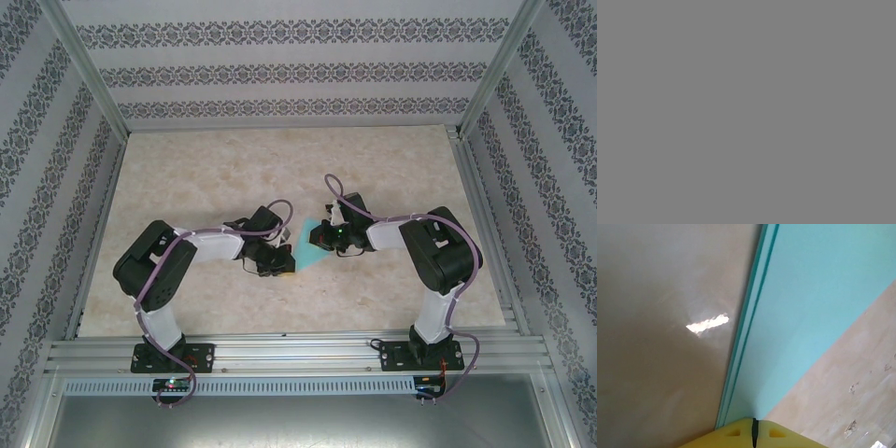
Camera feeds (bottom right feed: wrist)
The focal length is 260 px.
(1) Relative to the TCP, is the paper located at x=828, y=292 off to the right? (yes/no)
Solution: Yes
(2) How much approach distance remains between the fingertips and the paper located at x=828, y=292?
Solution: 2.0 cm
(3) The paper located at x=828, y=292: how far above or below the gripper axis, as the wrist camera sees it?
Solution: 4.7 cm up
